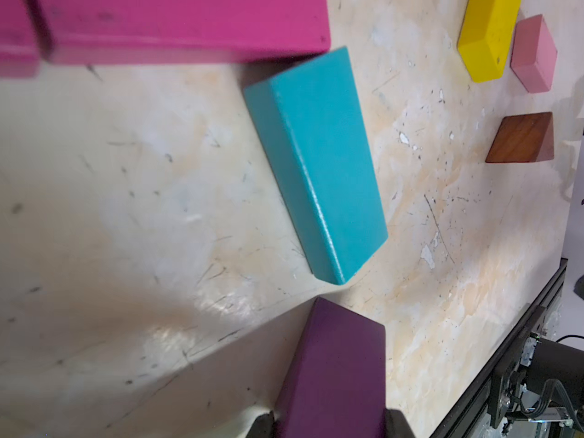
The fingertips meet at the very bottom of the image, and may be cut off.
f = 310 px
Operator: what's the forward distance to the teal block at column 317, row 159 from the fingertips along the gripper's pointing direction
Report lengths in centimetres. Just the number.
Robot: 2.5
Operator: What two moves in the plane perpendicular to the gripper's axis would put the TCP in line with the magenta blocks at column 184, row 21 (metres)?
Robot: left: 0.025, up: 0.099
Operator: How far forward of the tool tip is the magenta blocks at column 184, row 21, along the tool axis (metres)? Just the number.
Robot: 0.006
